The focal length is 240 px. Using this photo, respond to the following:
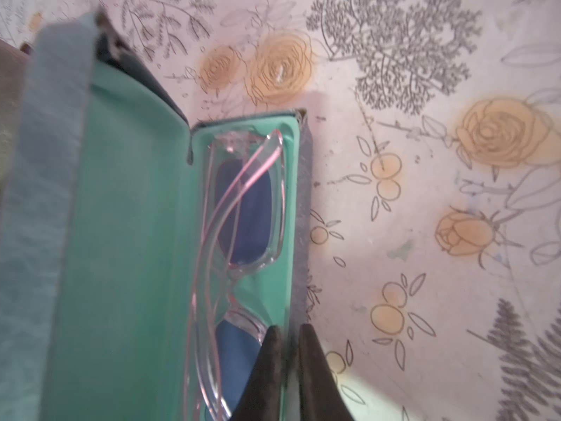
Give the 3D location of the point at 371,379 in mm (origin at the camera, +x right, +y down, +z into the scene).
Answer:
(39, 67, 100)

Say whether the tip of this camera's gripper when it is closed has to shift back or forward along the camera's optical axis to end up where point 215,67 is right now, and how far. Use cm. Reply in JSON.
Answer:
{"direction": "forward", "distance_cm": 5.7}

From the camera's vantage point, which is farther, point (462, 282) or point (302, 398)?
point (462, 282)

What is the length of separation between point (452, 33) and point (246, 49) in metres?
0.109

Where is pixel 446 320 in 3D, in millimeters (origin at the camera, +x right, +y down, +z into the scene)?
(67, 41, 93)

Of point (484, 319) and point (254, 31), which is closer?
point (484, 319)

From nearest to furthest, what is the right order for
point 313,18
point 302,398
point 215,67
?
point 302,398 → point 313,18 → point 215,67

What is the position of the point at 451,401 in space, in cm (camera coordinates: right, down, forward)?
(6.6, 6.9, 8.9)

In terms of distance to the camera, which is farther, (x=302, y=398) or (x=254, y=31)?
(x=254, y=31)

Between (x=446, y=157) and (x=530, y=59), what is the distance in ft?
0.157

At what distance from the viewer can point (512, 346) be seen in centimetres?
8.4

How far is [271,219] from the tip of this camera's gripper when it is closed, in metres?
0.048

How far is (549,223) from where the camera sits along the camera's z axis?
0.277ft

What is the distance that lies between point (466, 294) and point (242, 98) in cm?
14.5

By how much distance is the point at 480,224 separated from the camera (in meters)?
0.092

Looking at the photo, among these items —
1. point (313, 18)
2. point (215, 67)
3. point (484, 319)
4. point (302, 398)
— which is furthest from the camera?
point (215, 67)

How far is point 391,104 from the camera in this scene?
110 mm

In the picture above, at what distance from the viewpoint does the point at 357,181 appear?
0.112 m

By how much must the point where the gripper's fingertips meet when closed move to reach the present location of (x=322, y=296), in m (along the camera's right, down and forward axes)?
(0.016, -0.012, 0.016)

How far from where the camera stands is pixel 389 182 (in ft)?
0.349

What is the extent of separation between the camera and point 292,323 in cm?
9.4

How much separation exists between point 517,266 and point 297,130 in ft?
0.326

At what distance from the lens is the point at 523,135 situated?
0.296 ft

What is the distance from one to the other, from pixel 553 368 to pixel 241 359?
11.6cm

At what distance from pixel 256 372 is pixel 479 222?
3.89 inches

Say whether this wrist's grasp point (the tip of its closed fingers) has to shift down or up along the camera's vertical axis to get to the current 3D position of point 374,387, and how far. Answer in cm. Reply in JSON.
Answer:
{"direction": "down", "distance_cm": 2.0}

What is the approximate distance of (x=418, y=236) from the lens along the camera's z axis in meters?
0.100
